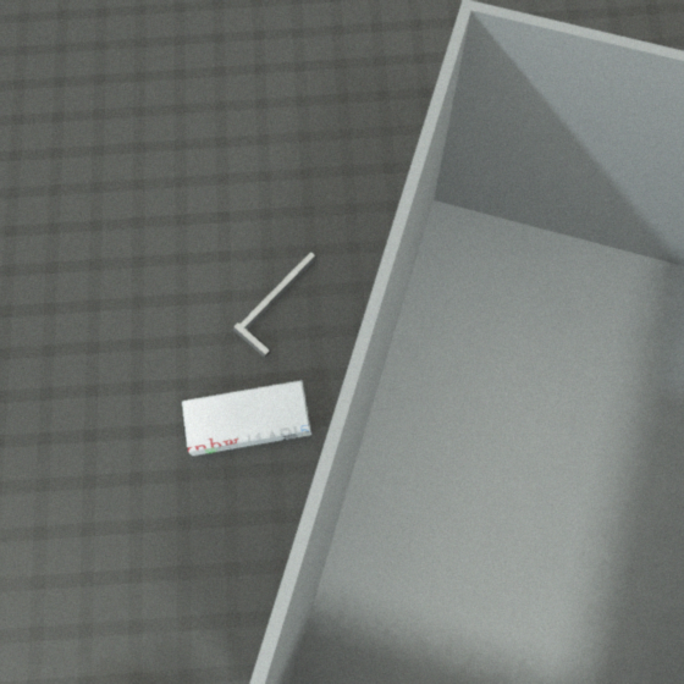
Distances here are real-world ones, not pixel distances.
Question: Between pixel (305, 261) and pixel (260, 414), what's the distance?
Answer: 8.9 centimetres

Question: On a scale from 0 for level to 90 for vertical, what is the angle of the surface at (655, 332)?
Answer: 0°

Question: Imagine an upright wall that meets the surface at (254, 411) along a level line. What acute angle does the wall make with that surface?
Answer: 90°

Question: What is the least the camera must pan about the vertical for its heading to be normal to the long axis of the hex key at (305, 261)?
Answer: 48°

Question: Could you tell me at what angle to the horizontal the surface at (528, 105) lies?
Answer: 90°

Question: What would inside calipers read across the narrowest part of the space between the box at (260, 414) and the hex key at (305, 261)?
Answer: 1.9 centimetres

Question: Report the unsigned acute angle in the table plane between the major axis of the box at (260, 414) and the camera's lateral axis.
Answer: 10°

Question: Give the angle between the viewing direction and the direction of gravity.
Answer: 17°

